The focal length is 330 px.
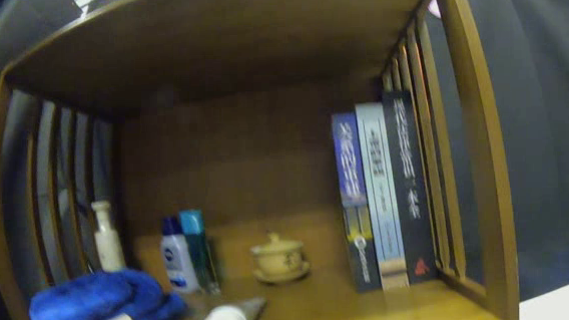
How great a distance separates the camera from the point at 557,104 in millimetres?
910

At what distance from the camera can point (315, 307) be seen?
0.350m

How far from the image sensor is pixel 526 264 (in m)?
0.838

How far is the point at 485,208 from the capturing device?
0.209 metres

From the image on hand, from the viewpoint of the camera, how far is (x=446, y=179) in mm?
309

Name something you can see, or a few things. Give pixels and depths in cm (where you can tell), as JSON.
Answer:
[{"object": "saucer", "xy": [281, 278], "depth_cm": 48.4}, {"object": "folded blue towel", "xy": [94, 313]}, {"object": "countertop stand small bottles", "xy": [182, 253], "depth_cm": 51.5}, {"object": "white pump bottle", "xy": [107, 238]}]

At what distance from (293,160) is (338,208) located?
132 mm

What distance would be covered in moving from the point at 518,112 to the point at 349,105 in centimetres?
78.3

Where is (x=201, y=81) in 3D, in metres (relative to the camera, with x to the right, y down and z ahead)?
(-0.153, -0.155, 0.549)

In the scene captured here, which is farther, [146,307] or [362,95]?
[362,95]

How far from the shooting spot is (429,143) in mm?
370

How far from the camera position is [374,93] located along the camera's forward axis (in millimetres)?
612

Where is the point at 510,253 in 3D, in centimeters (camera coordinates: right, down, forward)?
(15.5, 7.3, 17.9)

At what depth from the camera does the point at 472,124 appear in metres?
0.223

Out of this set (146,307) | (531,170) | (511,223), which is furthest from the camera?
(531,170)

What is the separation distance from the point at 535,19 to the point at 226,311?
1.574 m

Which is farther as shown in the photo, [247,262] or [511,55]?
[511,55]

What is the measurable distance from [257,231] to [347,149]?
0.929 ft
